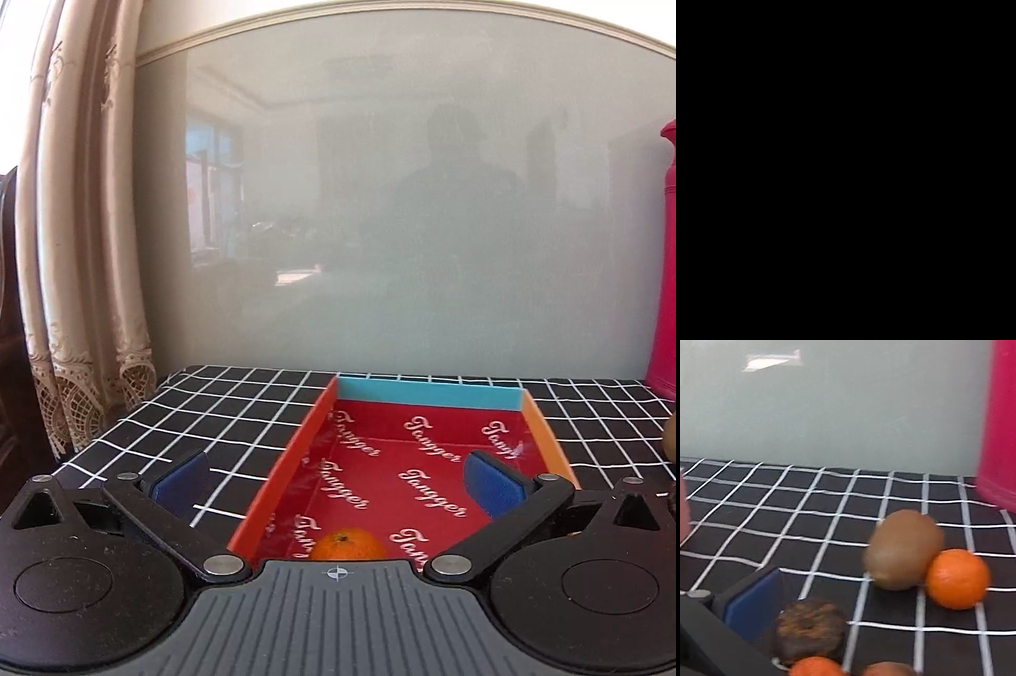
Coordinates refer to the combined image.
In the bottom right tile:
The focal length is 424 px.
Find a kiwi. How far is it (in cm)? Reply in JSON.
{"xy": [905, 557], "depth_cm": 26.2}
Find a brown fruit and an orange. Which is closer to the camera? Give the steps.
Brown fruit: pixel (889, 675), depth ≈ 17.2 cm
Orange: pixel (957, 577), depth ≈ 25.2 cm
Comparison: 17.2 < 25.2
Closer to the camera: brown fruit
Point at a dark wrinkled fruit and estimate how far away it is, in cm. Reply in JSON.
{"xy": [808, 628], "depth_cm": 20.4}
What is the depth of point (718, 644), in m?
0.068
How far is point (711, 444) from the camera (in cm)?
51.8
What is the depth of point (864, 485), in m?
0.441
